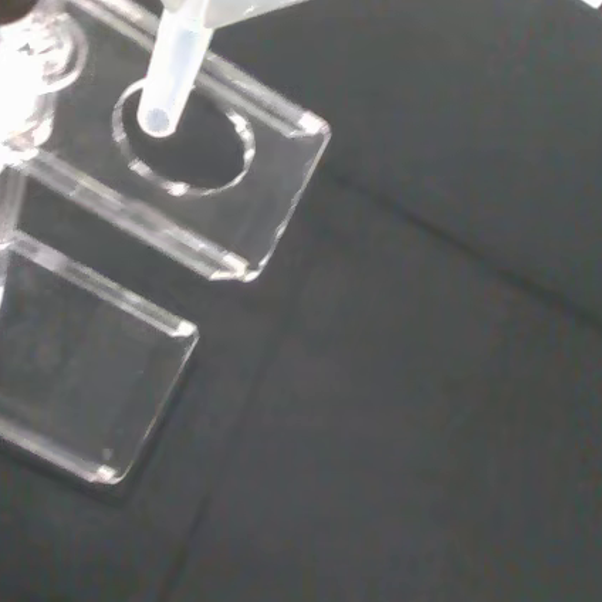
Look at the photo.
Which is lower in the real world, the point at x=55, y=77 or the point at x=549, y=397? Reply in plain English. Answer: It's the point at x=549, y=397.
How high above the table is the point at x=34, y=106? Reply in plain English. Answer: Its height is 7.4 inches.
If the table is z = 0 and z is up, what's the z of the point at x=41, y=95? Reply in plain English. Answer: It's 7.4 inches up.
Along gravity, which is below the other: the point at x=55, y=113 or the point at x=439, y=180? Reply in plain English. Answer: It's the point at x=439, y=180.
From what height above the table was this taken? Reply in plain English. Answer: It's 15.9 inches up.
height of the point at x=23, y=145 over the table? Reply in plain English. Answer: Its height is 7.1 inches.
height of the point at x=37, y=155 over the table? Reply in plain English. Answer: Its height is 7.1 inches.
